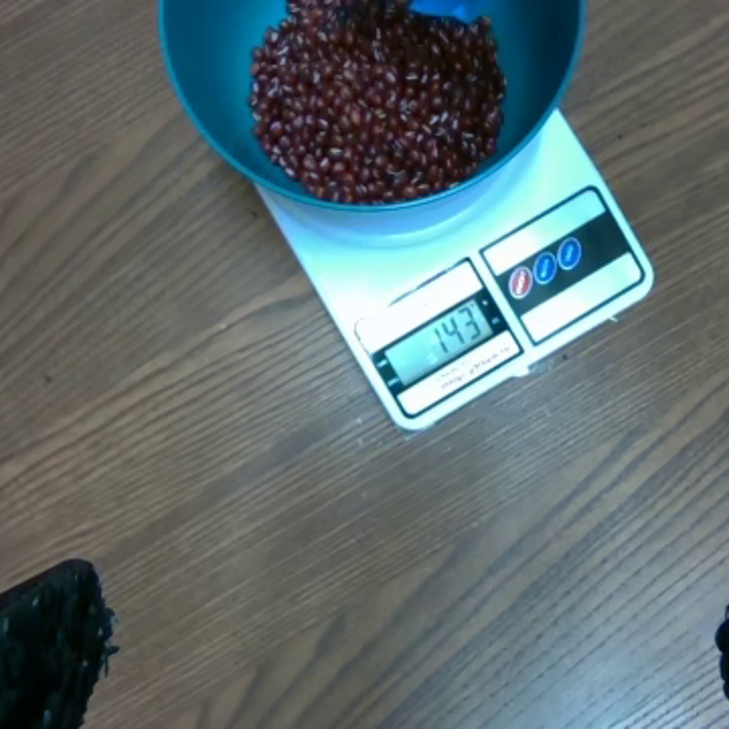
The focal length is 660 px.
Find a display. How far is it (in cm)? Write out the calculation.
Location: (460, 331)
Opposite edges: (395, 368), (484, 316)
Span in pixels = sqrt((484 - 395)^2 + (368 - 316)^2) = 103 px
Physical span ≈ 5.2 cm
Distance = focal length * physical span / span in pixels = 660 * 5.2 / 103 = 33.3 cm
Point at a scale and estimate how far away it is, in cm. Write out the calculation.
Location: (464, 282)
Opposite edges: (333, 316), (594, 166)
Span in pixels = sqrt((594 - 333)^2 + (316 - 166)^2) = 301 px
Physical span ≈ 15.3 cm
Distance = focal length * physical span / span in pixels = 660 * 15.3 / 301 = 33.5 cm
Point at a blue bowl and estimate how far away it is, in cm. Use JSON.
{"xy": [213, 29], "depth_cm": 28.8}
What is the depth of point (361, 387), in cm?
34.7
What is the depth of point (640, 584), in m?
0.338
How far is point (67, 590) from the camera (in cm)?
8.6
